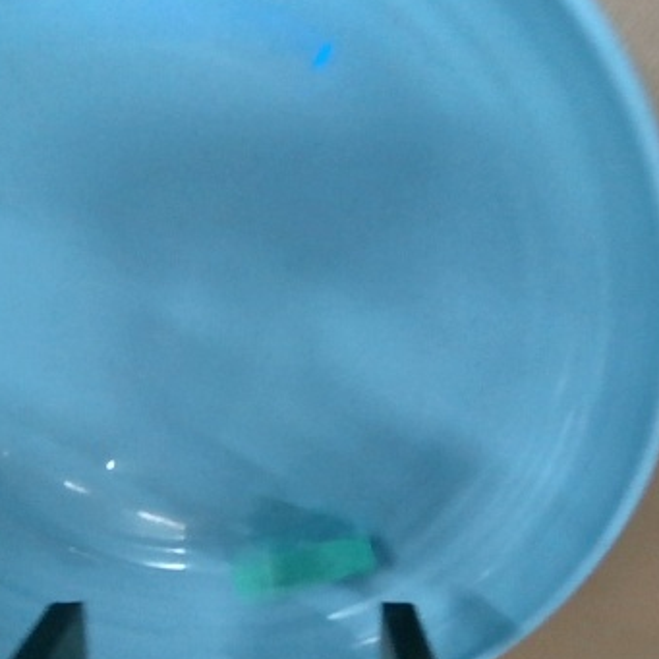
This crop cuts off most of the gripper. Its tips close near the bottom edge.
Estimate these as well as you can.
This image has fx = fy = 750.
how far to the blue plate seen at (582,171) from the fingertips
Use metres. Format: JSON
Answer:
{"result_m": 0.118}
